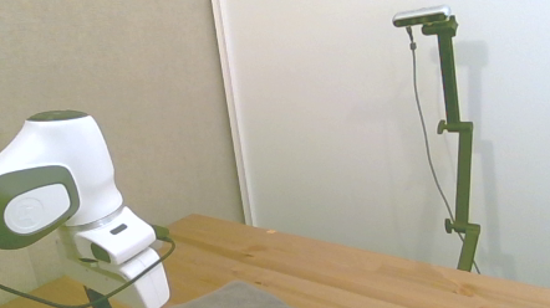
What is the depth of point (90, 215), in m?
0.592
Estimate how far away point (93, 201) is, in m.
0.592
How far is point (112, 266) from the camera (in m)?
0.595
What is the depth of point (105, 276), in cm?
64.0
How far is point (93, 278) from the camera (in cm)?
66.4
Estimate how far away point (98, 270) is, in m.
0.648
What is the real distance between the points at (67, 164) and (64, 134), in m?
0.034
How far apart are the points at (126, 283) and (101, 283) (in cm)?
6.5
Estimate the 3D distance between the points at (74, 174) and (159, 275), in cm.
16.1
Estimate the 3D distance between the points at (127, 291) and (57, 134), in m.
0.212
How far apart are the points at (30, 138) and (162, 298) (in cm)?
24.6
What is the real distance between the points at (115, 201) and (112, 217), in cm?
2.0
